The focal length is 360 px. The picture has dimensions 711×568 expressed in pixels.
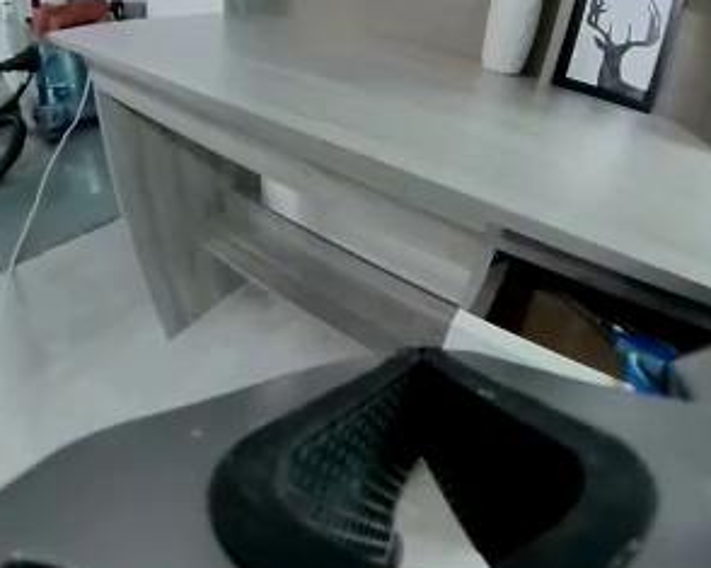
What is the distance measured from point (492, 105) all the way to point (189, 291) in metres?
0.825

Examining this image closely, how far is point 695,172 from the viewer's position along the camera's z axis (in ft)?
0.777

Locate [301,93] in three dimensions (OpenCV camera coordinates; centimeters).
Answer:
(-4.8, -15.1, 26.7)

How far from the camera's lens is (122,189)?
2.011 feet

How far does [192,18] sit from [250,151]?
481mm

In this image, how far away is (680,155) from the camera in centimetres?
26.3

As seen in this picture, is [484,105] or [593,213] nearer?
[593,213]

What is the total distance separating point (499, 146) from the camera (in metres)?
0.227

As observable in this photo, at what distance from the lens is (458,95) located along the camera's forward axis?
0.313 meters

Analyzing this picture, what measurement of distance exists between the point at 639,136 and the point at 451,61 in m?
0.284

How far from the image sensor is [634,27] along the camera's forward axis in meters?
0.323

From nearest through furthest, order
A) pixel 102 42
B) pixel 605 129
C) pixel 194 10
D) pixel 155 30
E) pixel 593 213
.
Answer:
1. pixel 593 213
2. pixel 605 129
3. pixel 102 42
4. pixel 155 30
5. pixel 194 10

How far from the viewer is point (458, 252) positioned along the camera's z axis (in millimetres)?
260

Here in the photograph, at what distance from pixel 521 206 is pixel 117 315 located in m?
1.032

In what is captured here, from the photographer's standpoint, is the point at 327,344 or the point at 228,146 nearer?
the point at 228,146

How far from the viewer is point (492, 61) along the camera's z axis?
42.3 centimetres

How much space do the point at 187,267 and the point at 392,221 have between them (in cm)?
71.3

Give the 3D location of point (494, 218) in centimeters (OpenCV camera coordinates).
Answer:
(7.1, -3.1, 17.6)

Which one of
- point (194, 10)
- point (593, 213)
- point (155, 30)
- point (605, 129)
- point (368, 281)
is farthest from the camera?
point (194, 10)

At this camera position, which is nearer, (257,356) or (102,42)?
(102,42)

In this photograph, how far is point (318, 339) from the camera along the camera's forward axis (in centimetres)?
97.4

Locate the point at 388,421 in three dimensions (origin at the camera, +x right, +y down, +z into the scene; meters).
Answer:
(0.008, 0.037, 0.100)

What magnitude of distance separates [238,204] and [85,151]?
2.154 ft
